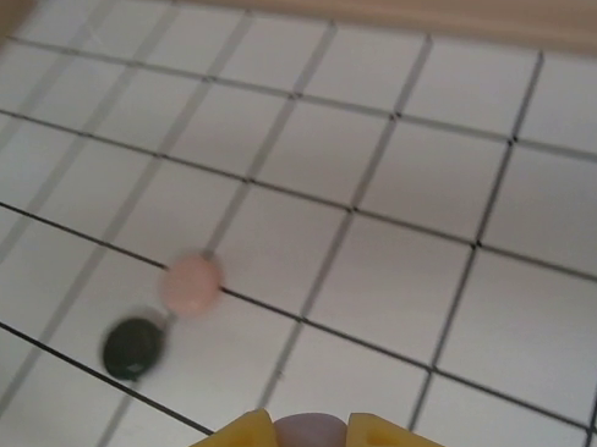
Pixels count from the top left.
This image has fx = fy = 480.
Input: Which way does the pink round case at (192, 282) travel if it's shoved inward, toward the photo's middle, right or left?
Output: right
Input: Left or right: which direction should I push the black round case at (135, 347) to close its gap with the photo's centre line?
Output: right
